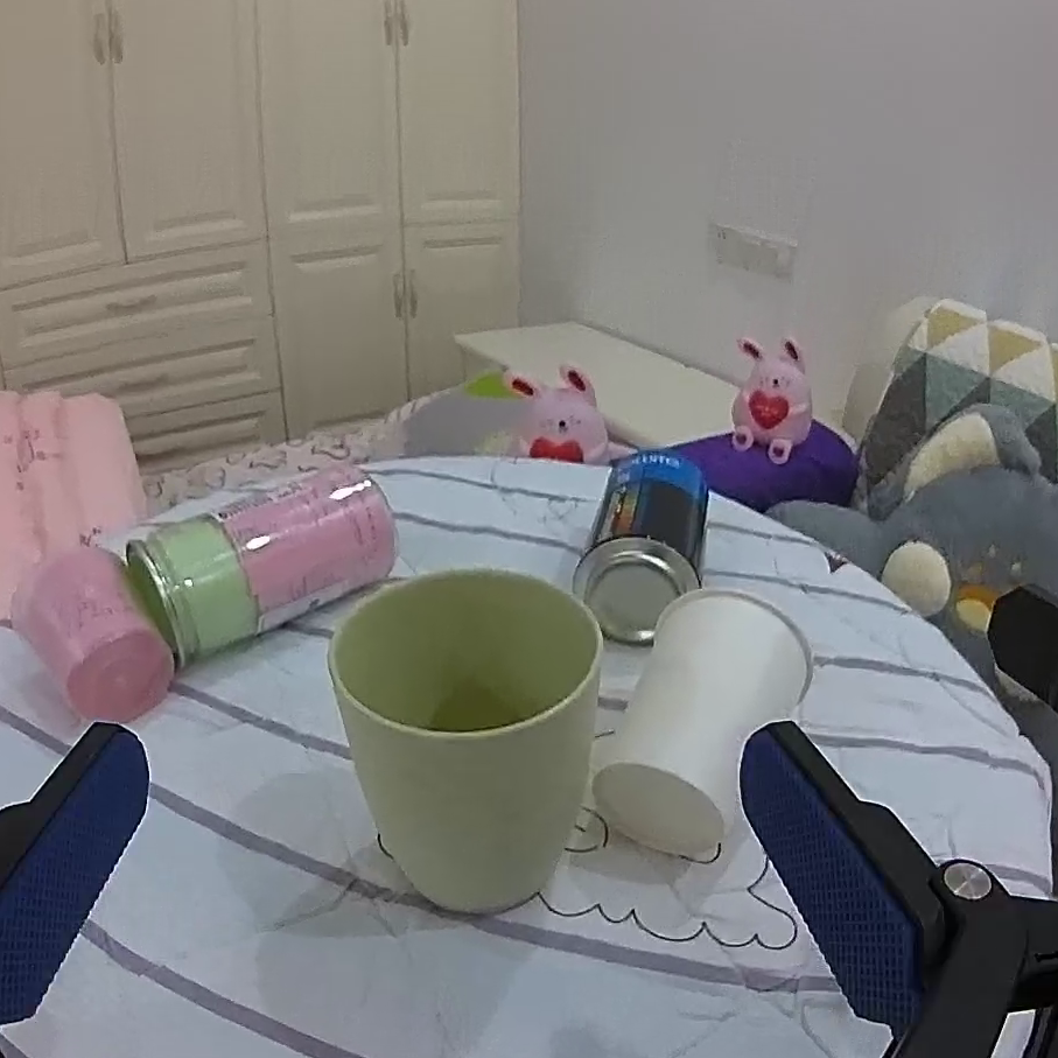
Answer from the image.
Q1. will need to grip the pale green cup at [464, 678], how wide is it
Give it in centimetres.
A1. Around 6.8 centimetres.

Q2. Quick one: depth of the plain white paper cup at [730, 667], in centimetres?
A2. Around 24.9 centimetres.

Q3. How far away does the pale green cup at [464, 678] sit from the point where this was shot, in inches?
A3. Around 9.9 inches.

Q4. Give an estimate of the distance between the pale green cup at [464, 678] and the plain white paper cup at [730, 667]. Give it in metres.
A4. Around 0.099 metres.

